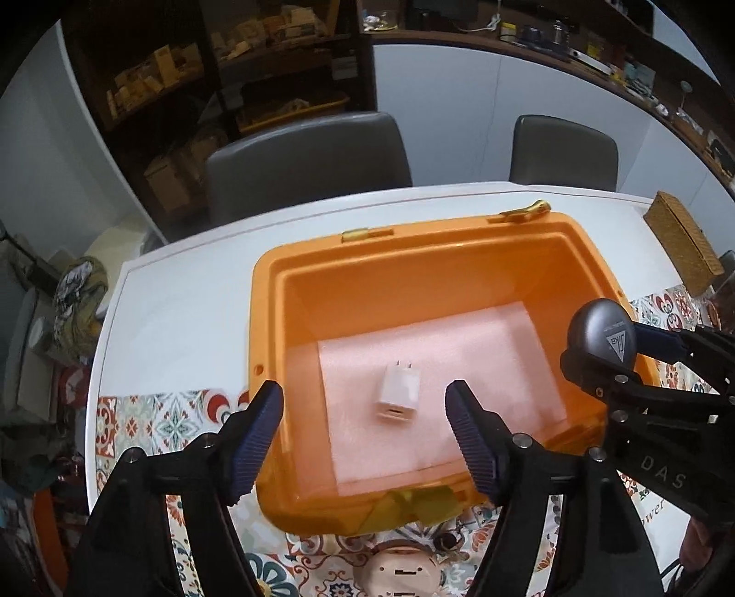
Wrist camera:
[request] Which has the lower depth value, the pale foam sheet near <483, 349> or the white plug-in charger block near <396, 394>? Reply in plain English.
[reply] It's the white plug-in charger block.
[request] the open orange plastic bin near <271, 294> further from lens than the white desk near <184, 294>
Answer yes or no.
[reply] no
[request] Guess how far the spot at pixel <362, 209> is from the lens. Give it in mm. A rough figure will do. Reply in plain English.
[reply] It's roughly 438 mm from the lens.
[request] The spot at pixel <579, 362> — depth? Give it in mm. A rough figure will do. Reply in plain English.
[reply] Roughly 113 mm.
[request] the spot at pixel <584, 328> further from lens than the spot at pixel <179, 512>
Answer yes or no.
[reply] no
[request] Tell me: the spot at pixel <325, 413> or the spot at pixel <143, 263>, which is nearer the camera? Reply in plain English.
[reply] Going with the spot at pixel <325, 413>.
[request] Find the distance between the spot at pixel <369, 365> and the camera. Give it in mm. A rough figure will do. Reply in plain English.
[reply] It's roughly 296 mm from the lens.
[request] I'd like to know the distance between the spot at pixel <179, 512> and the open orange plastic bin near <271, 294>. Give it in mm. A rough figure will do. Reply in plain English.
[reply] Just about 301 mm.
